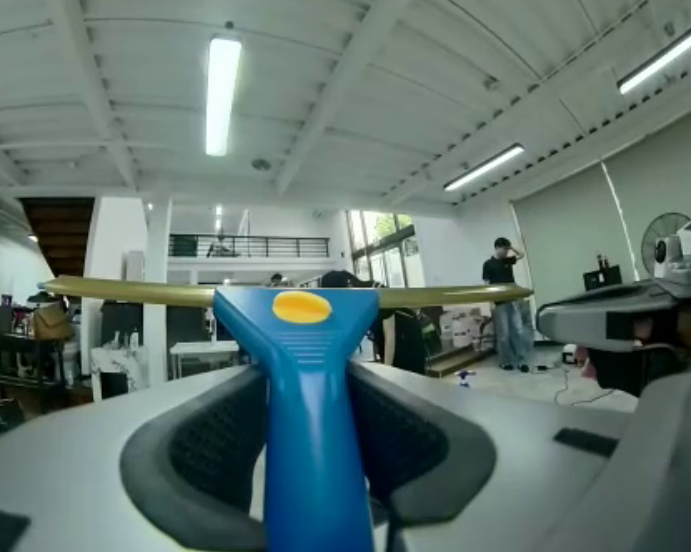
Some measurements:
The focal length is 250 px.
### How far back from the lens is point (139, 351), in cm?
210.6cm

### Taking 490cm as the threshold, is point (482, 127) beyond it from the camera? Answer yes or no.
no

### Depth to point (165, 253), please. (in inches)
105.6in

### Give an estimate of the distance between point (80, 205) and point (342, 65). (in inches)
163.8in

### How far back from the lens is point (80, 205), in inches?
97.6in

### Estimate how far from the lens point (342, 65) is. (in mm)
1600mm

